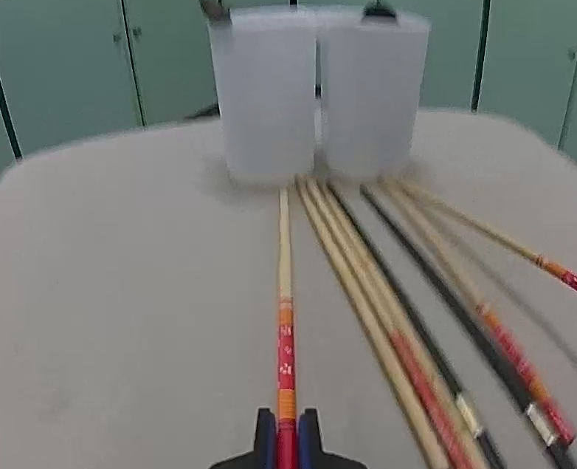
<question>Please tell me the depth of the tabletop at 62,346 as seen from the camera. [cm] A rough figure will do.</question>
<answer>approx. 21 centimetres</answer>
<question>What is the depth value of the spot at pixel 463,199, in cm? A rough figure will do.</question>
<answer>approx. 32 centimetres</answer>
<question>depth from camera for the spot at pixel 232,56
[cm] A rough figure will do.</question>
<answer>approx. 28 centimetres</answer>
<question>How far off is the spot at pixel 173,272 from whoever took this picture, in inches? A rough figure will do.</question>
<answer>approx. 10 inches</answer>
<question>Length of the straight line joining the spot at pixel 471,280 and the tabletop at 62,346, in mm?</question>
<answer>approx. 231 millimetres</answer>
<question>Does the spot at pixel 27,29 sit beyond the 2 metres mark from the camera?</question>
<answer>no</answer>
